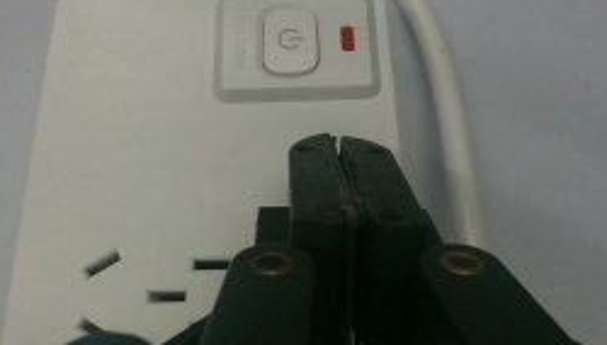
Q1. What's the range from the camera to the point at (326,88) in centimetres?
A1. 12.2 cm

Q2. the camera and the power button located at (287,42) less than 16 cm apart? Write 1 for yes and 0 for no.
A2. 1

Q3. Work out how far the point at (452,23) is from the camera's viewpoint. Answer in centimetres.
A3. 15.8 cm

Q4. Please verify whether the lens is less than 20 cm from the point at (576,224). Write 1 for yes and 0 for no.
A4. 1

